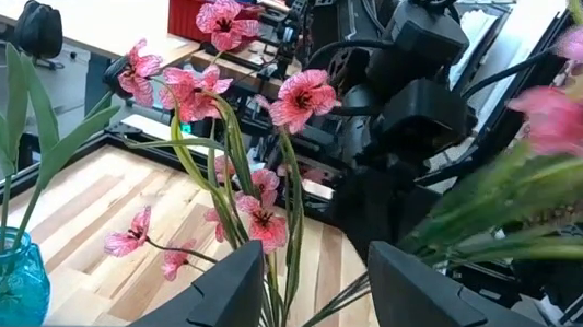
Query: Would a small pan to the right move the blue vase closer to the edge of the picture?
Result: yes
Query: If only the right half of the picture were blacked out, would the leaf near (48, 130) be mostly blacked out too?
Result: no
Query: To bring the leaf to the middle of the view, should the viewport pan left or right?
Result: left
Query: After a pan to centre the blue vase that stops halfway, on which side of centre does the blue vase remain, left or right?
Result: left
